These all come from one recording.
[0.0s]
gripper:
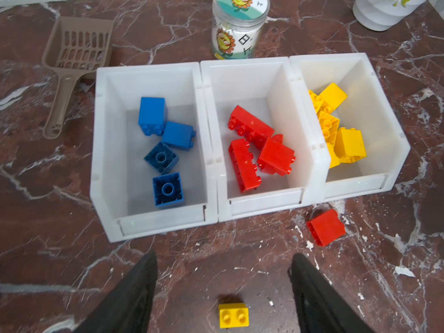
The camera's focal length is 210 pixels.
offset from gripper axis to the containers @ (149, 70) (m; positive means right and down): [-0.086, -0.052]
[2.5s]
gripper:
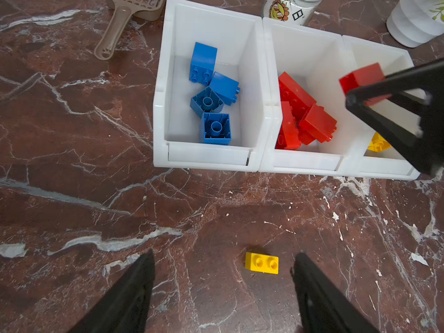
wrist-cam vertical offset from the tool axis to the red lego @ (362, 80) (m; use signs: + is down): -0.054
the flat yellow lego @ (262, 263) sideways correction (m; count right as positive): 0.043
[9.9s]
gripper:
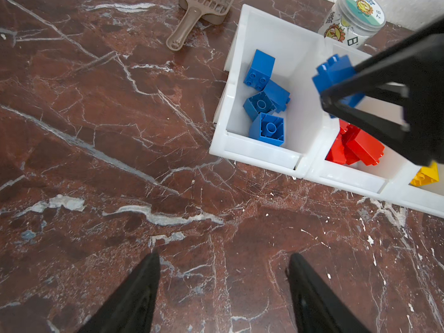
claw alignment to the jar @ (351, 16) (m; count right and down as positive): [0.204, -0.111]
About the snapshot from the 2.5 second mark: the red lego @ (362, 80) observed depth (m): 0.179
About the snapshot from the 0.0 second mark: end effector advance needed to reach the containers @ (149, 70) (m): 0.203
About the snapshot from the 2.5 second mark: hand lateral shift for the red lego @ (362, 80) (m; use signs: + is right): 0.122
